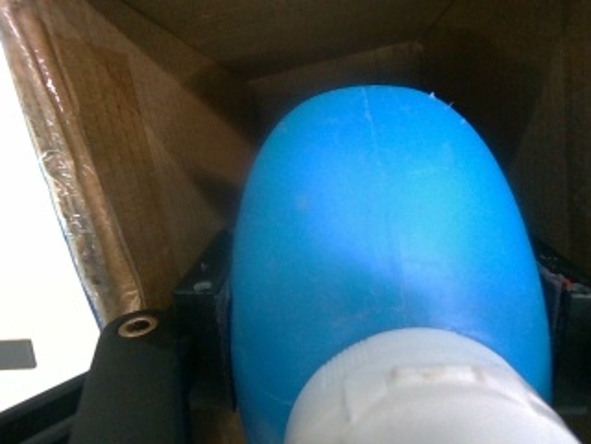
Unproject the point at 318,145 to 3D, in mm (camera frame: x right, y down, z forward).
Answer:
(4, -14, 75)

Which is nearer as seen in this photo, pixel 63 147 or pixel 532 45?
pixel 63 147

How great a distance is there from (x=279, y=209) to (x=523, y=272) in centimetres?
4.7

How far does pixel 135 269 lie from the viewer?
7.9 cm

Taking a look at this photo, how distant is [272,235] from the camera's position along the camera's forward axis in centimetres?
7.4

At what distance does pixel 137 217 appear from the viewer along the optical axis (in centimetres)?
8.2

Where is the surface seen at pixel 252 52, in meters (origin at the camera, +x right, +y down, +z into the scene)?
(-0.017, -0.068, 0.162)

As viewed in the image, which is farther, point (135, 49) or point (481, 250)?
point (135, 49)

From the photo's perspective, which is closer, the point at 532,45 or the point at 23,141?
the point at 532,45

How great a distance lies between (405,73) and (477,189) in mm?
160

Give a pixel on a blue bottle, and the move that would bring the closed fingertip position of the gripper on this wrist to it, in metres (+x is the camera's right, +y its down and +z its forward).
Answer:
[383,269], offset (-0.005, 0.000, -0.046)

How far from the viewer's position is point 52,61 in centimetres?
6.6

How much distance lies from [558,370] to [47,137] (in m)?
0.099

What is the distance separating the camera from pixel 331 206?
2.78 inches

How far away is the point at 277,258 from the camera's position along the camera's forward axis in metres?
0.073

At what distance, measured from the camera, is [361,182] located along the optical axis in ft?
0.231

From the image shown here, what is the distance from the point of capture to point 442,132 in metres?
0.074

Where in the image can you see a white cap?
(420,396)

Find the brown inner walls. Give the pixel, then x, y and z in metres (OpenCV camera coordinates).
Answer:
(124,185), at (-0.032, -0.007, 0.080)

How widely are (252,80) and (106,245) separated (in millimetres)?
161
